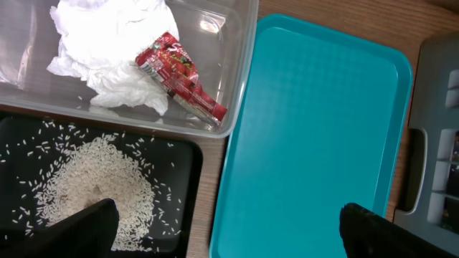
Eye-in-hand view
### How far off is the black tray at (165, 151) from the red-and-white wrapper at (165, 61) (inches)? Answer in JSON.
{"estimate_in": 5.0}

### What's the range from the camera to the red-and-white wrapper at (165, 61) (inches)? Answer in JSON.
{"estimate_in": 11.5}

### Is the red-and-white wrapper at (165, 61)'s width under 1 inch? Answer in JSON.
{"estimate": false}

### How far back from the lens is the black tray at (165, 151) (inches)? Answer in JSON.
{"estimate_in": 13.3}

